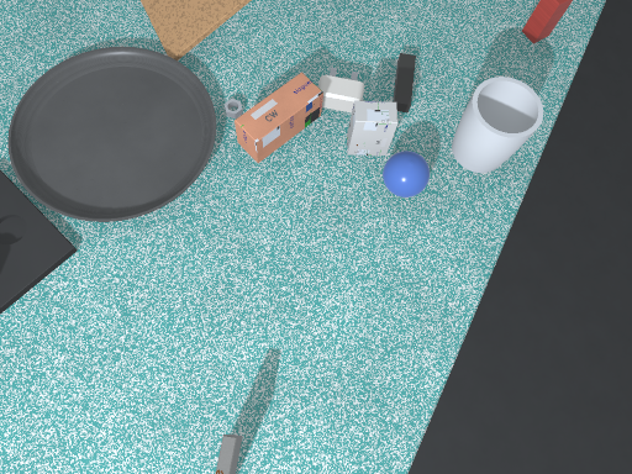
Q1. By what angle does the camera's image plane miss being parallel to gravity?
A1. Around 69 degrees.

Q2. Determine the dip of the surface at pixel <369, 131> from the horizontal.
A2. Around 90 degrees.

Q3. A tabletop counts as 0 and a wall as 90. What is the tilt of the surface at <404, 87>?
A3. Around 0 degrees.

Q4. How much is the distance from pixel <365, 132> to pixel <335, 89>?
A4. Around 7 centimetres.

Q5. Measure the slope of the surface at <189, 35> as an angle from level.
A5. Around 28 degrees.

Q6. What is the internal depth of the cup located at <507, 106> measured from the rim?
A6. Around 7 centimetres.

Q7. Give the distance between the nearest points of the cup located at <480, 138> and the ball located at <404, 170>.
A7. Around 4 centimetres.

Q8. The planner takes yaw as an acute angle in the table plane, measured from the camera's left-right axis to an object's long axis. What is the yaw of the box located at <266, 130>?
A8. Around 43 degrees.

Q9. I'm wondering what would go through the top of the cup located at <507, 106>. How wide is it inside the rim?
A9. Around 5 centimetres.

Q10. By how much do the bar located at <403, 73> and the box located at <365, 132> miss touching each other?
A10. Around 3 centimetres.

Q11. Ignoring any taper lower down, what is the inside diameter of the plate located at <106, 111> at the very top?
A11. Around 18 centimetres.

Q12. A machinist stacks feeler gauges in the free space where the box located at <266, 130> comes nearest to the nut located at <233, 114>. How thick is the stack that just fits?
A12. Around 2 centimetres.

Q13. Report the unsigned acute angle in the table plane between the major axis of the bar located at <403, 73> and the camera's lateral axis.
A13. Around 81 degrees.

